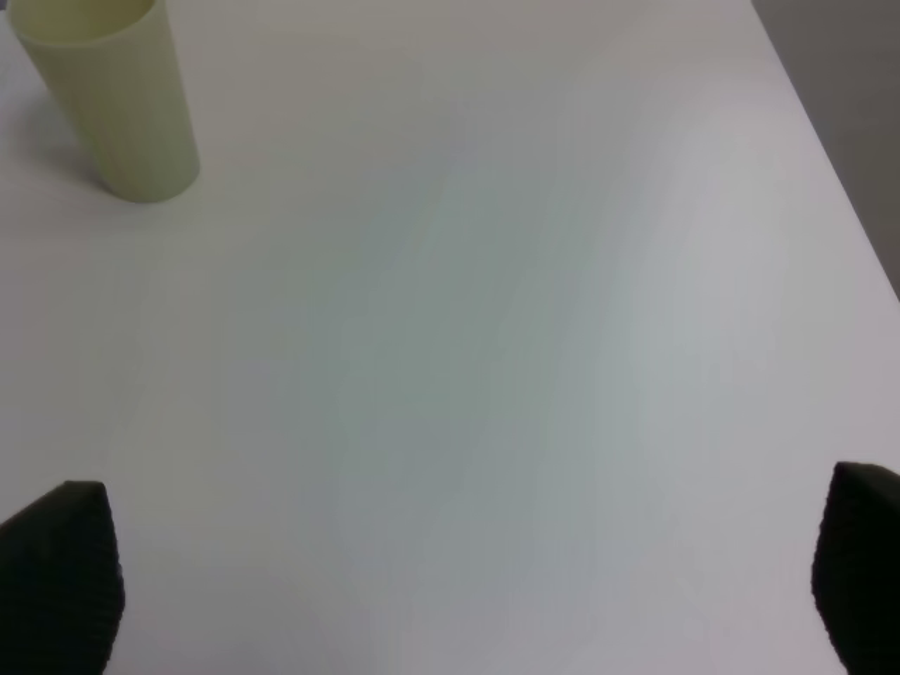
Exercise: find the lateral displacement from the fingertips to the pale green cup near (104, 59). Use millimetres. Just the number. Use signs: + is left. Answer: 130
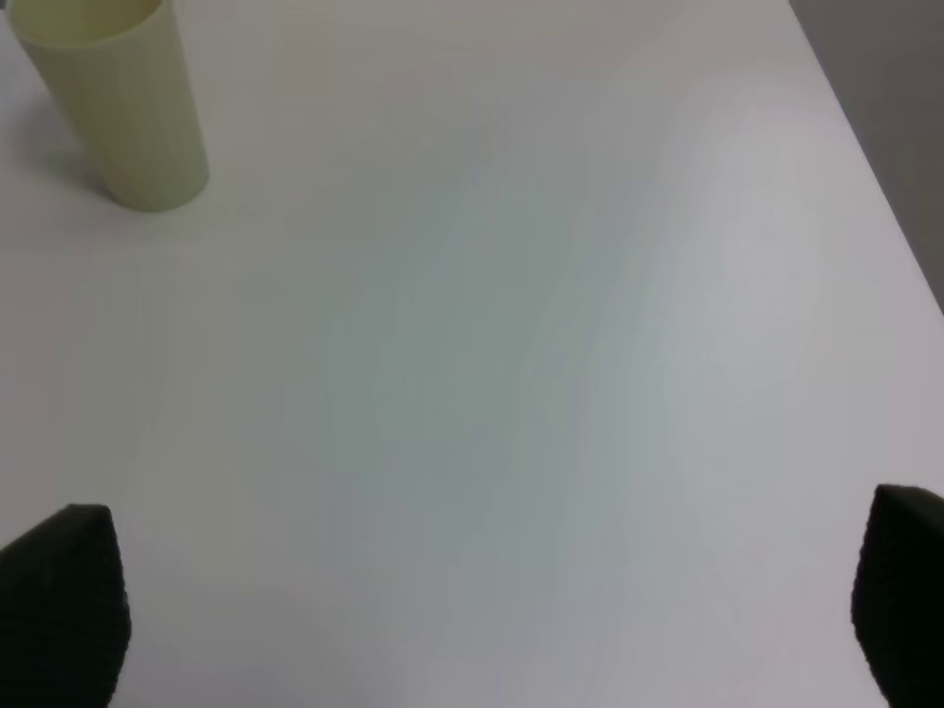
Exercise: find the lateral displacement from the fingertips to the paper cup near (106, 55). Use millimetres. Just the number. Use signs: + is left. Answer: 130
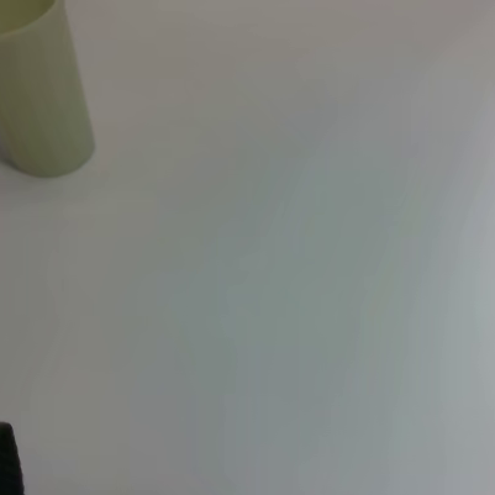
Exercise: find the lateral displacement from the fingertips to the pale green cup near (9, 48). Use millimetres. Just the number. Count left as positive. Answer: 130
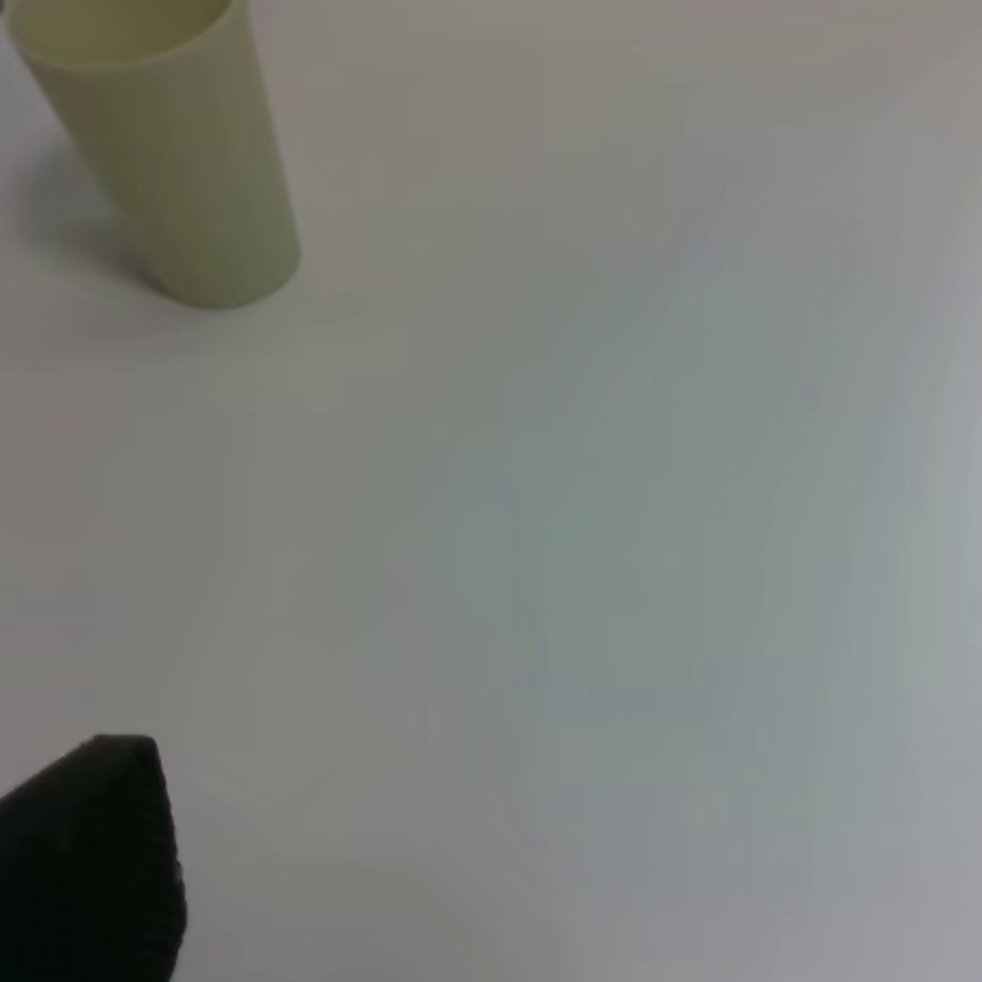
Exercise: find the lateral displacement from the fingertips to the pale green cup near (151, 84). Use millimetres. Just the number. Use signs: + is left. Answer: 130
